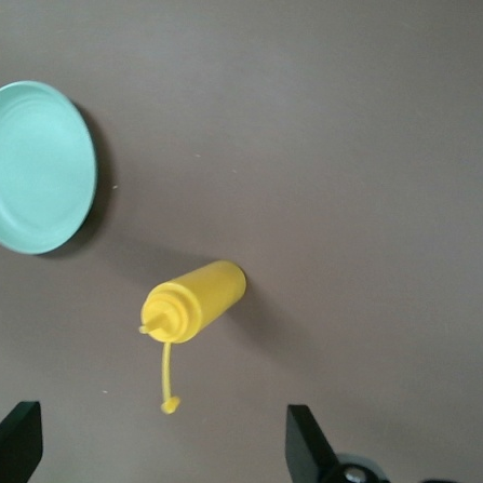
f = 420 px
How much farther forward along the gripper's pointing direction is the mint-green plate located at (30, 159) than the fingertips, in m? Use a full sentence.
In the gripper's forward direction, the gap from the tips to the mint-green plate located at (30, 159) measures 0.364m.
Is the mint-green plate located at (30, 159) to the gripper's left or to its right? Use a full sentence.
Compared with the jaws, the mint-green plate located at (30, 159) is off to the left.
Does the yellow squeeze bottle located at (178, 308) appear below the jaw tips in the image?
No.
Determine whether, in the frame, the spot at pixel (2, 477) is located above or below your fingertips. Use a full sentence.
The spot at pixel (2, 477) appears below the fingertips in the frame.
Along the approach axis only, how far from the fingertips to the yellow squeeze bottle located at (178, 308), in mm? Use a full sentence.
The fingertips would draw level with the yellow squeeze bottle located at (178, 308) after a forward move of 145mm.
